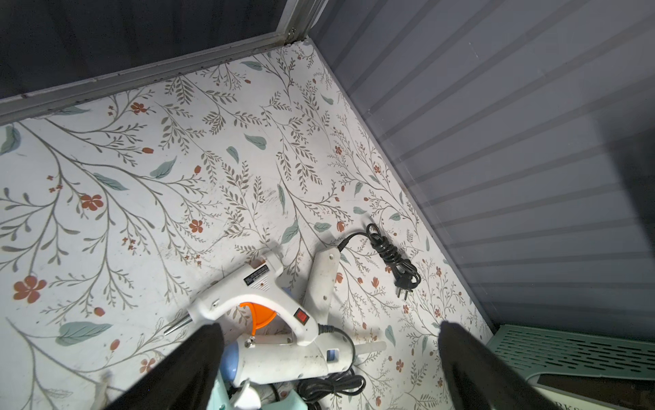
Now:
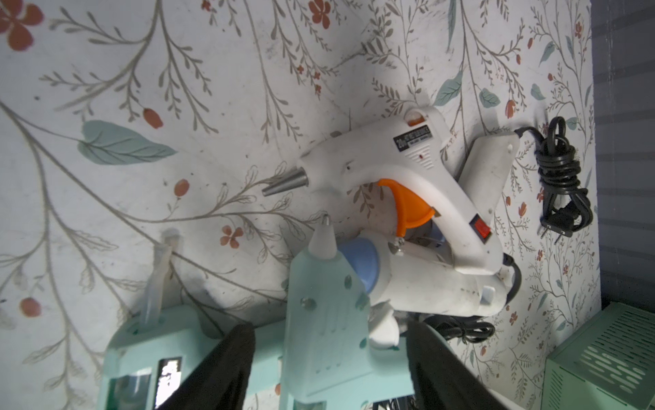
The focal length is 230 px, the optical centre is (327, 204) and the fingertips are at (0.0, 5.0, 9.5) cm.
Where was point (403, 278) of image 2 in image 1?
[254, 361]
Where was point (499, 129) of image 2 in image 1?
[336, 240]
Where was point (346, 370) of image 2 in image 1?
out of view
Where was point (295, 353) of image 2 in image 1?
out of view
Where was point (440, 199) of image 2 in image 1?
[275, 306]
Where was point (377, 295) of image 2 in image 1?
[238, 377]
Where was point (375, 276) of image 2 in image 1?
[236, 364]
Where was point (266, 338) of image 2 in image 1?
out of view
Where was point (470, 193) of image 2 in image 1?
[311, 290]
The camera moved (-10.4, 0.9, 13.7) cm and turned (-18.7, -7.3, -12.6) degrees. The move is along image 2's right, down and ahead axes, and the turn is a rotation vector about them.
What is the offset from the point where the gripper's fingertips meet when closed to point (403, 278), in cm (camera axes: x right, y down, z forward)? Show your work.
Match in image 1: (254, 361)
Lens distortion: small
Corrected for the turn = (254, 361) rotated by (18.7, 7.3, 12.6) degrees = (273, 253)
Parallax in x = 273 − 403 = -130 px
Pixels from centre = 273 − 327 = -54 px
Depth = (focal length × move right − pixels from centre × move ahead) ÷ parallax = (230 × (-10.4) − (-54) × 13.7) ÷ (-130) = (-2392 − (-739.8)) ÷ (-130) = -1652.2 ÷ (-130) = 12.7 cm
Right of the camera ≈ 4.2 cm
Down from the camera ≈ 3.8 cm
From the fingertips = (right, down, depth) − fingertips = (4.2, 3.8, 12.7) − (0.0, 5.0, 9.5) = (4.2, -1.2, 3.2) cm
Would the fingertips close on that exact spot? no
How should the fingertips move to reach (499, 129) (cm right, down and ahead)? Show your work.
Match in image 1: (336, 240)
Lens distortion: small
Corrected for the turn = (336, 240) rotated by (18.7, 7.3, 12.6) degrees = (366, 169)
Parallax in x = 366 − 499 = -133 px
Pixels from centre = 366 − 327 = 39 px
Depth = (focal length × move right − pixels from centre × move ahead) ÷ parallax = (230 × (-10.4) − 39 × 13.7) ÷ (-133) = (-2392 − 534.3) ÷ (-133) = -2926.3 ÷ (-133) = 22.0 cm
Right of the camera ≈ 16.6 cm
Down from the camera ≈ -6.8 cm
From the fingertips = (right, down, depth) − fingertips = (16.6, -6.8, 22.0) − (0.0, 5.0, 9.5) = (16.6, -11.8, 12.5) cm
Would the fingertips close on that exact spot? no
